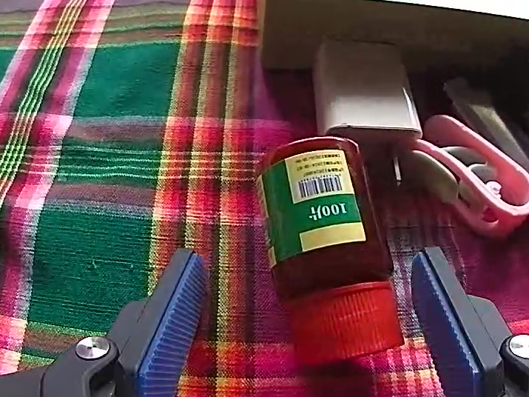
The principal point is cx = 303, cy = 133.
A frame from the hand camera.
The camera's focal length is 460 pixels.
Estimate the offset from the camera to the red-capped bottle in mm, expressed along x right, y up, z forward.
Answer: 5, -24, 106
